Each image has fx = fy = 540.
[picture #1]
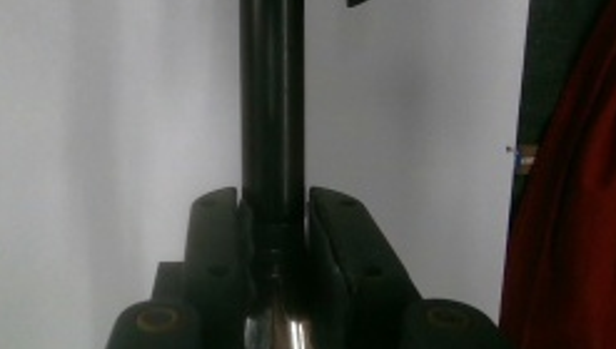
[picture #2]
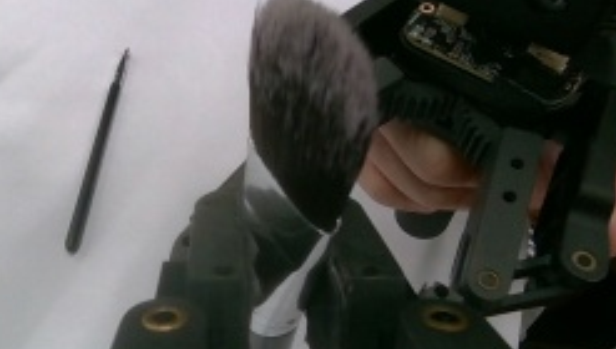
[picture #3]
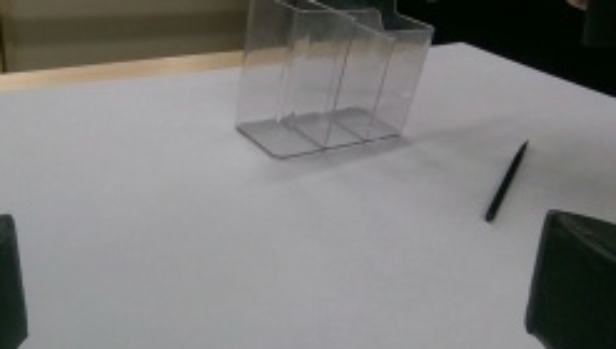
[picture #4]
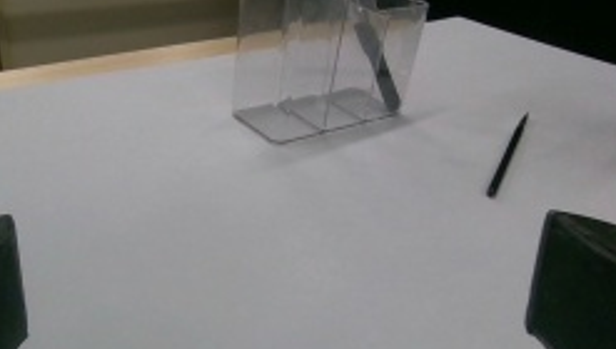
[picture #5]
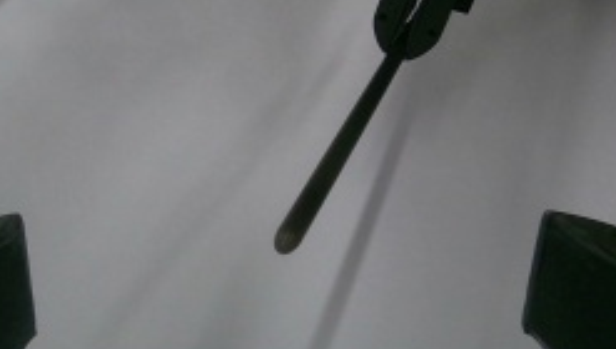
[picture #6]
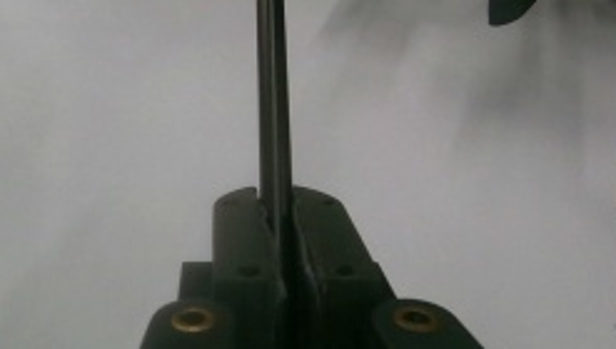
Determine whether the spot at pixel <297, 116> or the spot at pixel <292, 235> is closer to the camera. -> When the spot at pixel <297, 116> and the spot at pixel <292, 235> are compared by distance to the camera, the closer is the spot at pixel <292, 235>.
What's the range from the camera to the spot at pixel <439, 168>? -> The depth of the spot at pixel <439, 168> is 9.6 inches.
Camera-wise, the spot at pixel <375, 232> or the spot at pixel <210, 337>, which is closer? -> Weighing the spot at pixel <375, 232> against the spot at pixel <210, 337> for camera distance, the nearer is the spot at pixel <210, 337>.
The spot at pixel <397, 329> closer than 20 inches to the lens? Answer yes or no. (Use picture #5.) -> Yes.
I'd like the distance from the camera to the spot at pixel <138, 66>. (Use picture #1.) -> The spot at pixel <138, 66> has a depth from the camera of 6.1 inches.
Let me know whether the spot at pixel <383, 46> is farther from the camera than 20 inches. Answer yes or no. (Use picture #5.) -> No.
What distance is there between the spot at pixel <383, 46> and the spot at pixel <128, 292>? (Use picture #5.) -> Measured point to point, the spot at pixel <383, 46> and the spot at pixel <128, 292> are 4.8 inches apart.
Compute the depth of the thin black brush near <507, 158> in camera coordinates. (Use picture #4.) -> The range from the camera to the thin black brush near <507, 158> is 15.6 inches.
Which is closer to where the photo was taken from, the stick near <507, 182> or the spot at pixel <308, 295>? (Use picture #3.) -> The nearer to the camera, of the stick near <507, 182> and the spot at pixel <308, 295>, is the spot at pixel <308, 295>.
